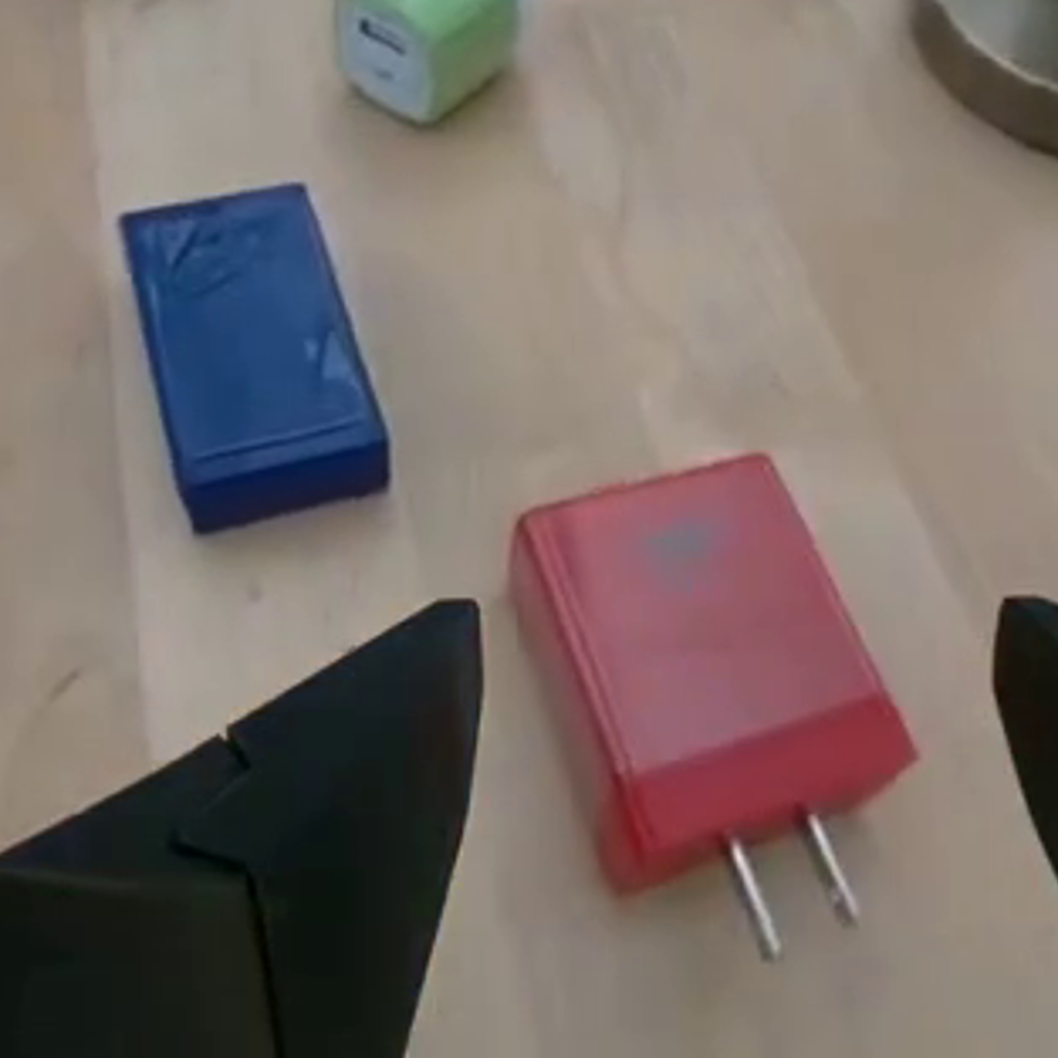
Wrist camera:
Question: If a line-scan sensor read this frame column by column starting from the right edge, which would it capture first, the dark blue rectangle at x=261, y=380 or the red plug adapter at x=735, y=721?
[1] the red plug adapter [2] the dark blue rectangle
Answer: [1] the red plug adapter

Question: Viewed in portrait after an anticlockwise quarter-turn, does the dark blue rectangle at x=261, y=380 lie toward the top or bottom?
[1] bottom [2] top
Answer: [1] bottom

